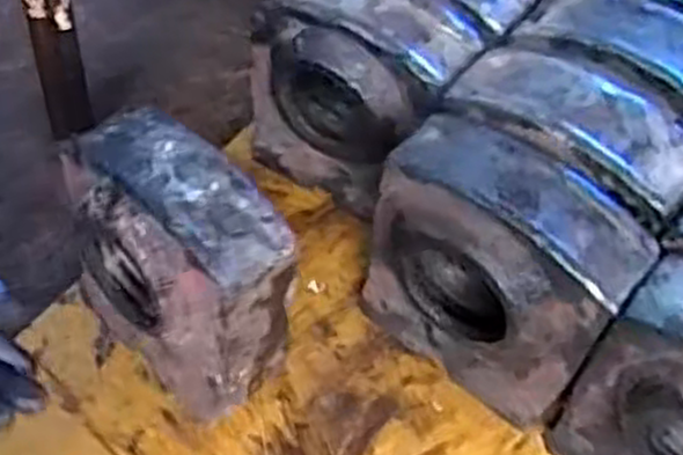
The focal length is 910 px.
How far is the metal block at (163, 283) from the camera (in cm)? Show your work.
Edge pixels: (185, 126), (185, 414)
Physical size ≈ 18.9 cm
Size in pixels = 414 - 126 = 288 px
Depth = focal length * physical size / size in pixels = 910 * 18.9 / 288 = 59.7 cm
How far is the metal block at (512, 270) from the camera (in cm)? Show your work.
Edge pixels: (381, 179), (603, 333)
Physical size ≈ 17.5 cm
Size in pixels = sqrt((603 - 381)^2 + (333 - 179)^2) = 270 px
Depth = focal length * physical size / size in pixels = 910 * 17.5 / 270 = 59.0 cm
